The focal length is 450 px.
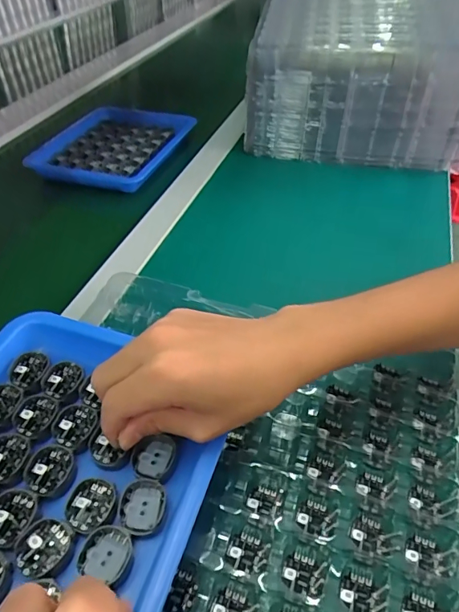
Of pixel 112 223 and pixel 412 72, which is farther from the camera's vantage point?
pixel 112 223

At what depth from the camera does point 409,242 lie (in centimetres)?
73.5

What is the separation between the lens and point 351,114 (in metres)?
0.593

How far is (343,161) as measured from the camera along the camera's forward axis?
2.087 feet

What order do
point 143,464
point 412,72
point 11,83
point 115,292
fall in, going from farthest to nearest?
point 11,83 → point 412,72 → point 115,292 → point 143,464

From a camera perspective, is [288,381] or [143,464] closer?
[288,381]

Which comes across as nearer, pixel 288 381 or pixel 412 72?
pixel 288 381

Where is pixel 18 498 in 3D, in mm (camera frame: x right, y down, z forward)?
(-117, 107, 249)

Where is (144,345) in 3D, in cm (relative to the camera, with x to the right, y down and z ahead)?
(-4.6, 2.1, 24.1)

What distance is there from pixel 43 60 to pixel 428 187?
46.18 inches

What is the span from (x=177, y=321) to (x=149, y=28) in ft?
6.000

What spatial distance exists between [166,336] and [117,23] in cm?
170.8

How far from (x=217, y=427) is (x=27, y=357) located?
0.522 ft

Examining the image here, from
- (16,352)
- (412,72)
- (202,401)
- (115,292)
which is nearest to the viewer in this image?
(202,401)

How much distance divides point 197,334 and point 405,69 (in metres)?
0.490

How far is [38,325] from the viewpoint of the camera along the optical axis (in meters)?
0.326

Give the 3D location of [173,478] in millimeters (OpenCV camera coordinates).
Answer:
(-32, 100, 261)

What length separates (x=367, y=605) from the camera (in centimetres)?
24.3

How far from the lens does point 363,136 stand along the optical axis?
607 millimetres

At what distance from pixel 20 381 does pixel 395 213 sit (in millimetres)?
578

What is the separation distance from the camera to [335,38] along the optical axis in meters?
0.602

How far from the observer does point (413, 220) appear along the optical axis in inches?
27.55

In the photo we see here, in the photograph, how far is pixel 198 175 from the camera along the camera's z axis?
625 millimetres
